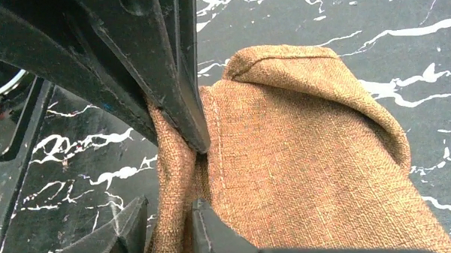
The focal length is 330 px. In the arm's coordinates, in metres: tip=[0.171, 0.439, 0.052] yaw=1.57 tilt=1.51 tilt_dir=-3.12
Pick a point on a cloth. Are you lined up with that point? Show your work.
Cloth: at (299, 177)
Spot straight below the gripper: (166, 203)
Offset right in the picture ≈ 0.060 m
Offset up in the picture ≈ 0.012 m
Picture right, in the arm's axes = (cos(yaw), sin(yaw)) = (cos(1.57), sin(1.57)) = (0.001, 1.000)
Picture up, in the arm's axes = (-sin(yaw), cos(yaw)) = (-1.000, 0.001)
Move = offset right * picture right + offset up * picture up = 0.060 * (0.001, 1.000) + 0.012 * (-1.000, 0.001) = (-0.012, 0.060) m
Goal = tip + move = (0.171, 0.439) + (-0.012, 0.060) = (0.159, 0.499) m
Length of the move = sqrt((-0.012)^2 + 0.060^2) = 0.061 m
Lined up (within 0.02 m)? 0.061 >= 0.02, so no
